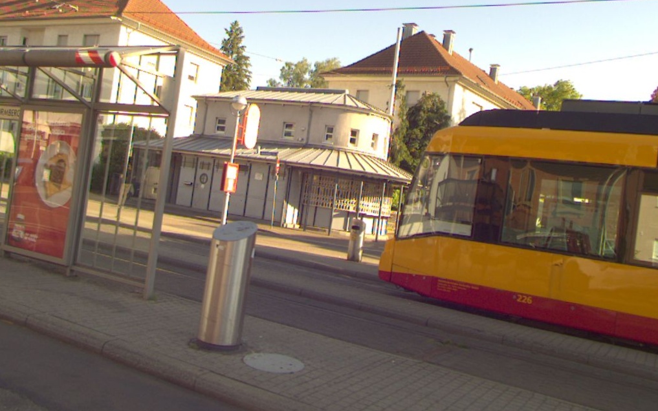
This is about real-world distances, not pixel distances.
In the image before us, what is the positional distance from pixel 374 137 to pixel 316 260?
14653mm

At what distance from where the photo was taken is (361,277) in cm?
1357

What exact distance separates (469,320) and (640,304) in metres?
2.25

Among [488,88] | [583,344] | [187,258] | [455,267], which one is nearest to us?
[583,344]

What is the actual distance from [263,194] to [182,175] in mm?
4713

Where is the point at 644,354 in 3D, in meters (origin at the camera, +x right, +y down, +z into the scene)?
(4.08, 1.85, 8.55)

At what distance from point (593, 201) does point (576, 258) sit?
0.80 meters

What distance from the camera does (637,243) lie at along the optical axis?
8.86m

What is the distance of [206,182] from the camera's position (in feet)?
94.6

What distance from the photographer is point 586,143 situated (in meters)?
9.33

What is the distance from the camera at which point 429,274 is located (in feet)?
34.2

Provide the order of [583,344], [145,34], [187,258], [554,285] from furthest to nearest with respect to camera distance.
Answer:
[145,34] > [187,258] > [554,285] > [583,344]

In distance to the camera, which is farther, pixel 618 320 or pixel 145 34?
pixel 145 34

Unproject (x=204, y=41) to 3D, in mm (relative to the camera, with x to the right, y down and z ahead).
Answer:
(-9220, -11630, 46183)

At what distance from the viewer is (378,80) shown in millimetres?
44509

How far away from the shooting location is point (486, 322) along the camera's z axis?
909 cm

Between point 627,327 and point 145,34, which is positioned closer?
point 627,327

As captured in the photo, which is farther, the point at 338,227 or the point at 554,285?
the point at 338,227

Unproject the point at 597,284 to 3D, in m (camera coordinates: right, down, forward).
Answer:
(3.72, 1.05, 9.11)

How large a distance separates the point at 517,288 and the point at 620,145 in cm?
243

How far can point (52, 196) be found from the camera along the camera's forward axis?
25.6 ft

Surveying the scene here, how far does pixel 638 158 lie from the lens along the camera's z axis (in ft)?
29.6

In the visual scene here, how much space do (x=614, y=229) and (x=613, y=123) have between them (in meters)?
1.45
